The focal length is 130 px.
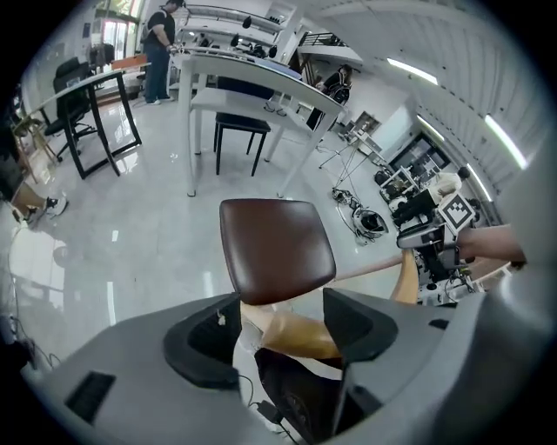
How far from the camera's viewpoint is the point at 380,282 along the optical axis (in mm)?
1153

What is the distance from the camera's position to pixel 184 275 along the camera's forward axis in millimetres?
573

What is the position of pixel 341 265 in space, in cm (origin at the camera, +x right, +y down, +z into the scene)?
(51.8, 33.9, 103.7)

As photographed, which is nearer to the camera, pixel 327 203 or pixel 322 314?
pixel 322 314

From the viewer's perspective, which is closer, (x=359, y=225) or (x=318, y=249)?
(x=318, y=249)

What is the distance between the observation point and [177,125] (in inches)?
42.15

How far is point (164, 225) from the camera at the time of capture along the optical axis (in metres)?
0.633

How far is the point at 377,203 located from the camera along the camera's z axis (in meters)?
2.102

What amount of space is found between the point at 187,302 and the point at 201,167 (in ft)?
3.219

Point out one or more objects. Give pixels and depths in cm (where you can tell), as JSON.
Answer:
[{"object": "white table", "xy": [234, 75]}, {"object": "person", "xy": [160, 43]}, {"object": "black stool", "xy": [238, 122], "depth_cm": 70.8}]

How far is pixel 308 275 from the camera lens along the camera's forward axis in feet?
1.274

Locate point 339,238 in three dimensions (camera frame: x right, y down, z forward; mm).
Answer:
(562, 121, 1185)

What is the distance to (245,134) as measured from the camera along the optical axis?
4.748 feet

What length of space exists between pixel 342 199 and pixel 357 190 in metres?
0.767

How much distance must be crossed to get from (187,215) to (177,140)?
93.6cm

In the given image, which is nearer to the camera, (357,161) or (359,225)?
(359,225)

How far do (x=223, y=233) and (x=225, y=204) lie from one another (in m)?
0.095

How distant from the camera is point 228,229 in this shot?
1.162 feet
